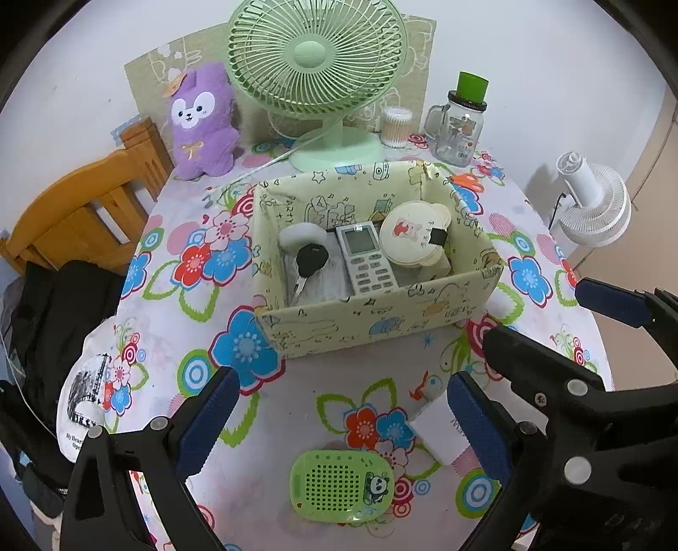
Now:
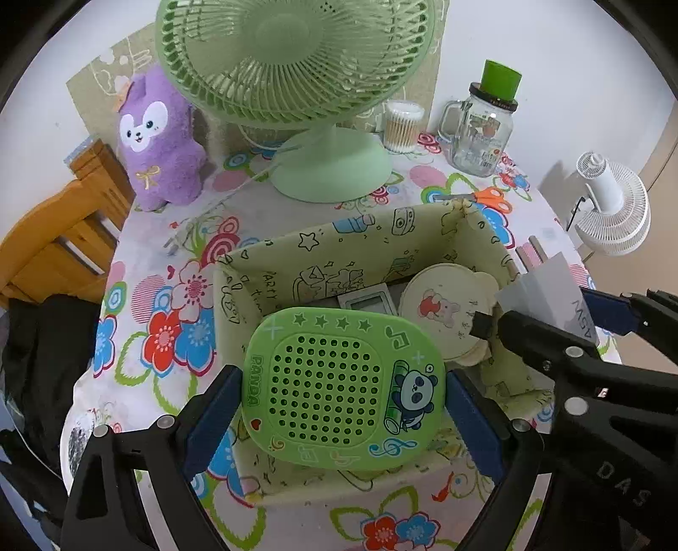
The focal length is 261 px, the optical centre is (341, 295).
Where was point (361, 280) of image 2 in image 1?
[353, 215]
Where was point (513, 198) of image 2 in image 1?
[487, 183]
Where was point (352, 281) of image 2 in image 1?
[346, 215]
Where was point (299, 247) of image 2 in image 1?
[312, 180]
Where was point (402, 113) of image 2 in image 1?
[395, 115]
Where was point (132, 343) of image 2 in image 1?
[164, 269]
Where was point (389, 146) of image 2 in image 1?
[385, 142]
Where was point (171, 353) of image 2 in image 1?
[199, 273]
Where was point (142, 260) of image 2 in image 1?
[179, 212]
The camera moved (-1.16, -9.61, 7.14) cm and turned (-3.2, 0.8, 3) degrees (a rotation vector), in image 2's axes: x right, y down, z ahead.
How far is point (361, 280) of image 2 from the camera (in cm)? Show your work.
Same point in image 1: (353, 215)
Lens distortion: small
With the camera's turn undone = (353, 215) rotated by (3.2, -0.8, -3) degrees = (345, 198)
Disparity in y = 198 - 280 = -82 px
Pixels from centre = 198 - 295 = -97 px
Depth = (focal length * move down - pixels from centre * move ahead) / disparity = (261 * (-9.61) - (-97) * 7.14) / (-82) = (-2508.21 - (-692.58)) / (-82) = -1815.63 / (-82) = 22.1 cm
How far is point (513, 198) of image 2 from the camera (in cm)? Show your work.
Same point in image 1: (487, 183)
Lens distortion: too large to triangulate
Depth by eye ~ 31.9 cm
